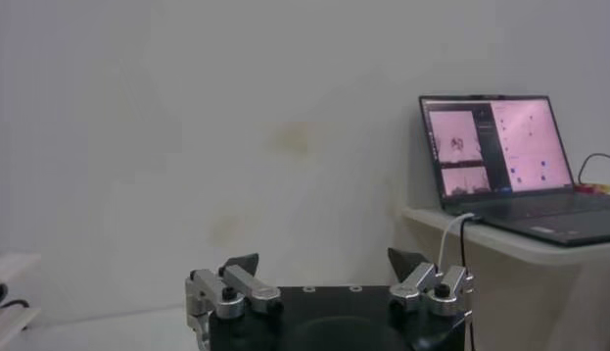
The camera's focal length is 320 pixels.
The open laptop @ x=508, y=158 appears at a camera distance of 69.1 cm.
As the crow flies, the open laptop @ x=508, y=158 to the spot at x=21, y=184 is 95.3 cm.
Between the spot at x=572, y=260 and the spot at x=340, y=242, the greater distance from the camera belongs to the spot at x=340, y=242.
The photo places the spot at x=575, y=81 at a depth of 82.2 cm.
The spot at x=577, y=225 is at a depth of 45.1 cm.
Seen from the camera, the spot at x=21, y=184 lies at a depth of 57.0 cm.
